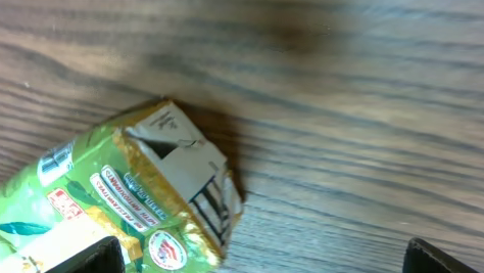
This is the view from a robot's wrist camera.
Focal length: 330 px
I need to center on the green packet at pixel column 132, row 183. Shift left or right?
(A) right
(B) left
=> (B) left
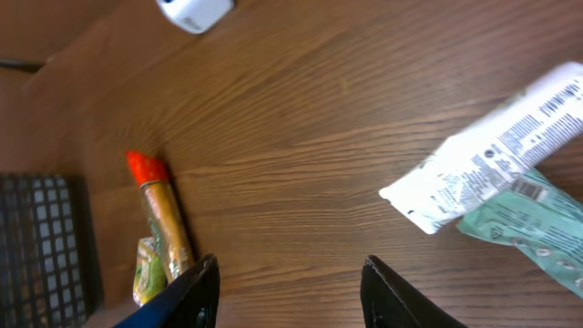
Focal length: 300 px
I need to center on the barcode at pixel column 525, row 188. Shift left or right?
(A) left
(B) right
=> (B) right
